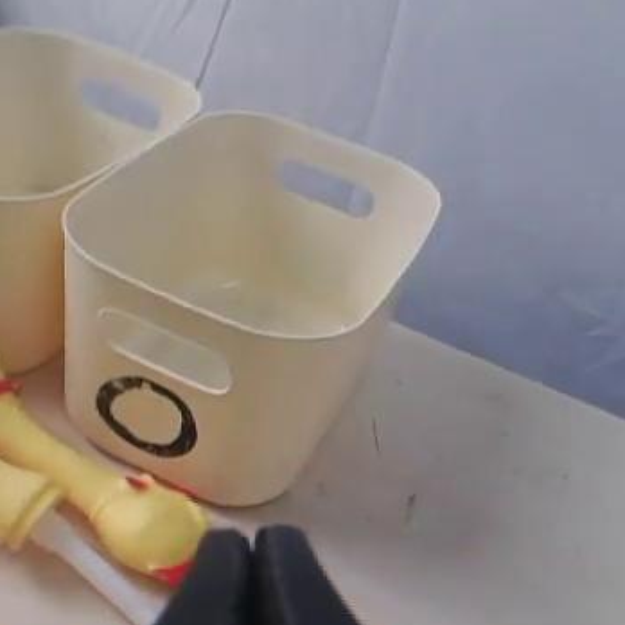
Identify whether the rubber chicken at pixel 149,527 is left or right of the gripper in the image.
Left
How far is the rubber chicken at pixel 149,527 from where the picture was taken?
46.3 centimetres
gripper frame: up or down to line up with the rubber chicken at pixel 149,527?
Down
